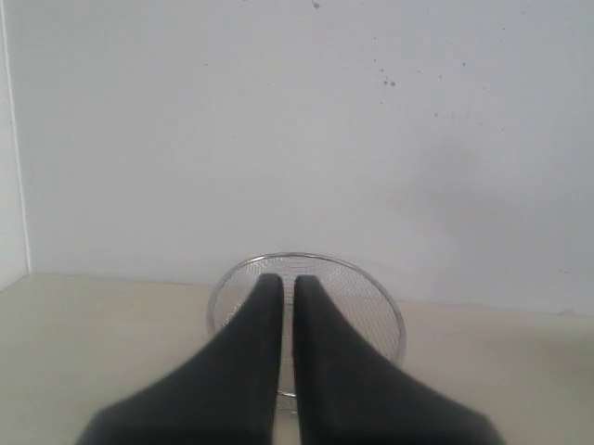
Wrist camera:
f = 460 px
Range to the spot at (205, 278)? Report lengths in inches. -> About 28.2 in
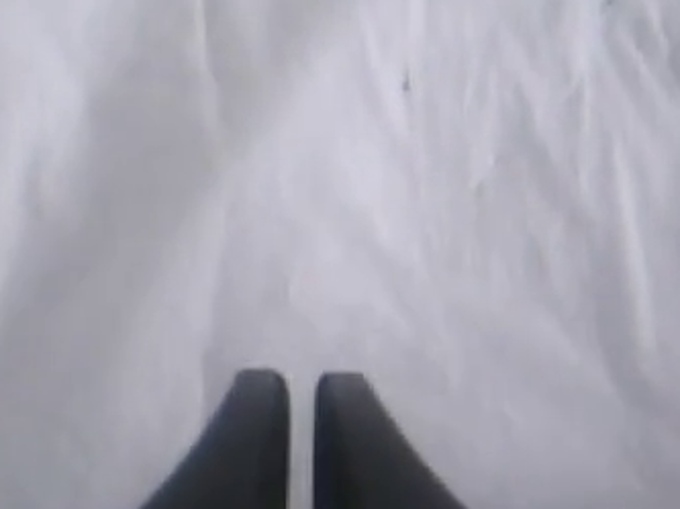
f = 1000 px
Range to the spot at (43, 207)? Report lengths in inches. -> About 9.6 in
